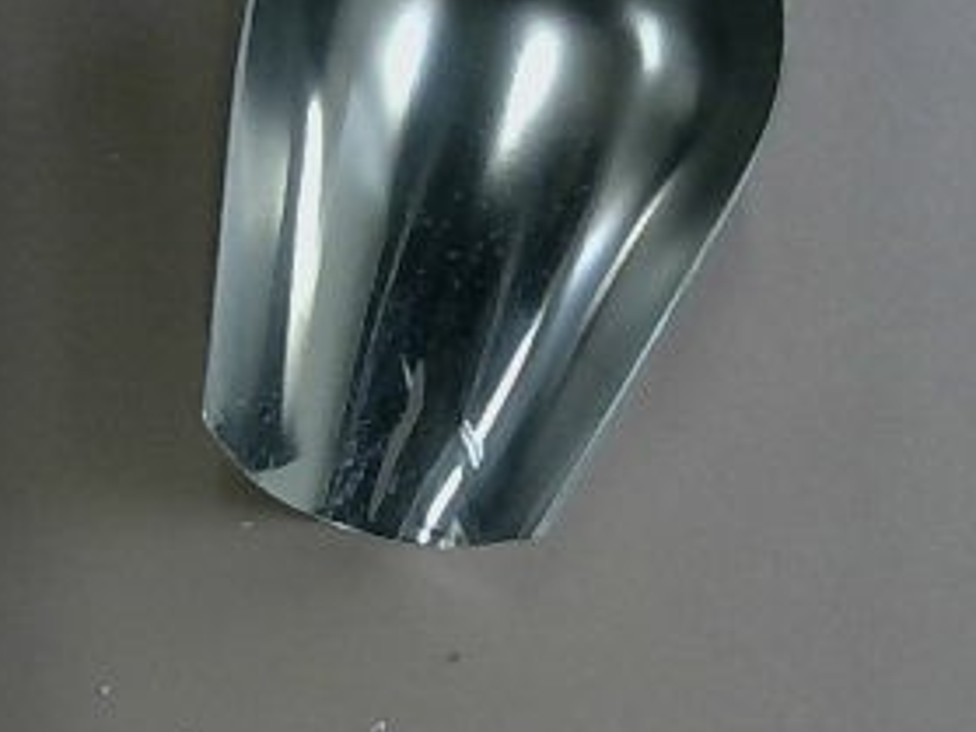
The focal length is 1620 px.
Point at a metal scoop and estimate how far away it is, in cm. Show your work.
Location: (491, 152)
Endpoints: (241, 48), (772, 111)
Apparent span = sqrt((772 - 241)^2 + (111 - 48)^2) = 535 px
Physical span ≈ 9.7 cm
Distance from the camera = focal length * physical span / apparent span = 1620 * 9.7 / 535 = 29.4 cm
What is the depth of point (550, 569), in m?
0.33
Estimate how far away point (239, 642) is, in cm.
32.7
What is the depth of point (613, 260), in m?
0.31
